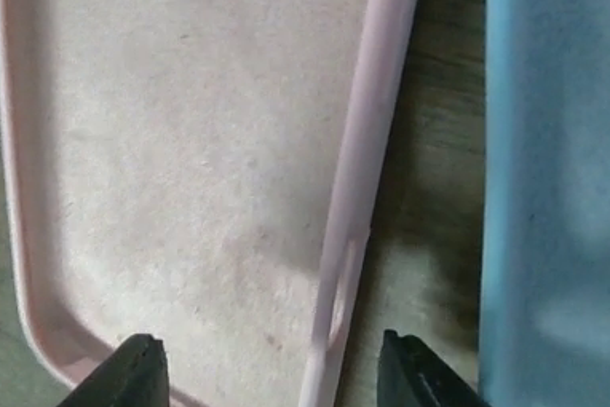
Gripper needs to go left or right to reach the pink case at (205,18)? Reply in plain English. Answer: Relative to my fingers, the pink case at (205,18) is on my left.
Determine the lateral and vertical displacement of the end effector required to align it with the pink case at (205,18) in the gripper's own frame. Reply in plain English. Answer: The alignment correction needed for the pink case at (205,18) in the gripper's own frame is 1.2 cm left and 4.7 cm up.
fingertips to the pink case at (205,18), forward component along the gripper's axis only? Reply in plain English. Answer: The along-axis distance from the fingertips to the pink case at (205,18) works out to 2.9 cm.
